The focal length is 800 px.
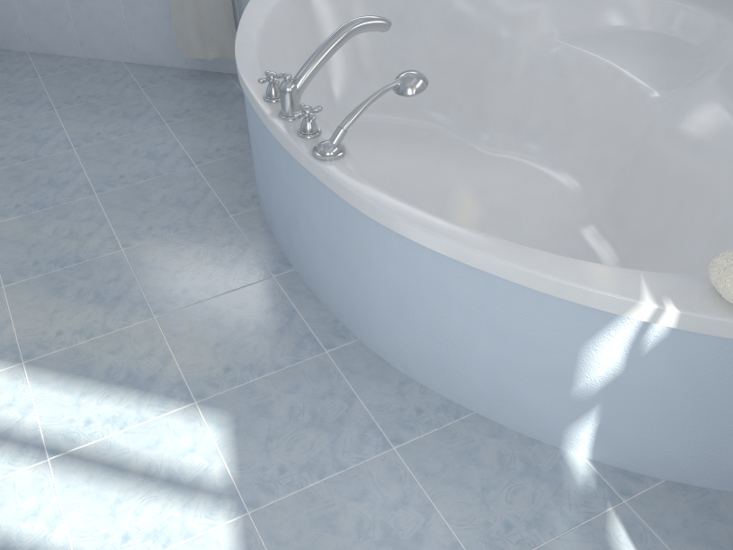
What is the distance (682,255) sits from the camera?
1.87 m

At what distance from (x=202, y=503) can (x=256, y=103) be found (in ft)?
3.21

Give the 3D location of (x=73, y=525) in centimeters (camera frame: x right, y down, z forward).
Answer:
(-58, 50, 158)

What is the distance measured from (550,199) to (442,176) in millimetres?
339

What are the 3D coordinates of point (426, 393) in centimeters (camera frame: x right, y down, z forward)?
(14, 27, 182)

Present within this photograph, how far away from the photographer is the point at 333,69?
9.02ft

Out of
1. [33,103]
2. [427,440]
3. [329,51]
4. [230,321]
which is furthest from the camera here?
[33,103]

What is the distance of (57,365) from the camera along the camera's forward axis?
6.32ft

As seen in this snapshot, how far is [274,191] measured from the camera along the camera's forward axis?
214 centimetres

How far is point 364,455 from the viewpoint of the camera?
1694mm

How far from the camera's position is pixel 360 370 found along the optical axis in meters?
1.89

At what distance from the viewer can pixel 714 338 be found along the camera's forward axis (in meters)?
1.38

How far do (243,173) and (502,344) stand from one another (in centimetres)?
128

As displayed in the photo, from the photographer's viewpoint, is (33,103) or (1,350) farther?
(33,103)

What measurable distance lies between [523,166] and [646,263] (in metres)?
0.63

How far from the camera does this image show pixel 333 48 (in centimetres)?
187

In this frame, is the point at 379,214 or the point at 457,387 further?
the point at 457,387

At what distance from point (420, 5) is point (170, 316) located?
136 cm

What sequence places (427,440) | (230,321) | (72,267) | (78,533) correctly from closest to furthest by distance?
(78,533) → (427,440) → (230,321) → (72,267)

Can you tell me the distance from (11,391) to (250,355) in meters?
0.57

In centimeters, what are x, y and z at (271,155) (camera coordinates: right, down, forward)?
(-25, -31, 206)

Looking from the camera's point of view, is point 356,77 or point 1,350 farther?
point 356,77

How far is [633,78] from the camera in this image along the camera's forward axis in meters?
2.24
